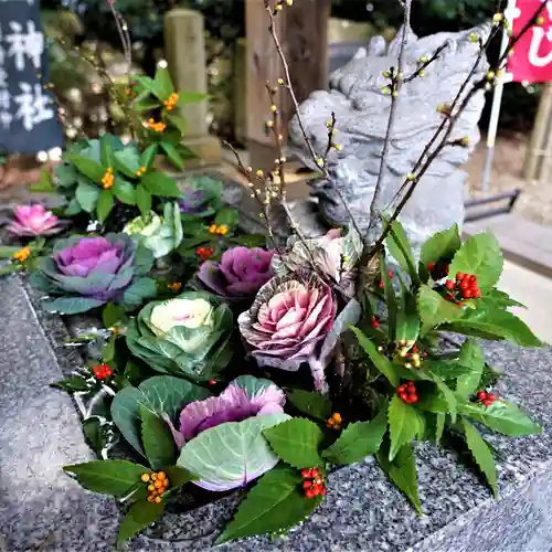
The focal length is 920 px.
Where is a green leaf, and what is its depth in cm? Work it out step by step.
Pixel: (231, 452)
Edge pixels: (178, 465), (288, 418)
Apparent size = √((288 − 178)² + (465 − 418)²) = 120 px
True size ≈ 10.8 cm
Depth = focal length × true size / apparent size = 920 × 10.8 / 120 = 82.8 cm
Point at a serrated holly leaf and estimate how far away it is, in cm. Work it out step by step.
Pixel: (271, 506)
Edge pixels: (216, 542), (301, 483)
Apparent size = √((301 − 216)² + (542 − 483)²) = 103 px
True size ≈ 9.2 cm
Depth = focal length × true size / apparent size = 920 × 9.2 / 103 = 82.2 cm
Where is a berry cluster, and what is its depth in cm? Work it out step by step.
Pixel: (156, 485)
Edge pixels: (156, 503), (157, 471)
Apparent size = √((157 − 156)² + (503 − 471)²) = 32 px
True size ≈ 2.9 cm
Depth = focal length × true size / apparent size = 920 × 2.9 / 32 = 83.4 cm
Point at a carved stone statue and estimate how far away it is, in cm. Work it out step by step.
Pixel: (405, 135)
Edge pixels: (341, 223), (445, 33)
Apparent size = √((445 − 341)² + (223 − 33)²) = 217 px
True size ≈ 27.6 cm
Depth = focal length × true size / apparent size = 920 × 27.6 / 217 = 117.0 cm
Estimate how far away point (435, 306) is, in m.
0.806
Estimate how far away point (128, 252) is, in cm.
118.0
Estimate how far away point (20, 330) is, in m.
1.113
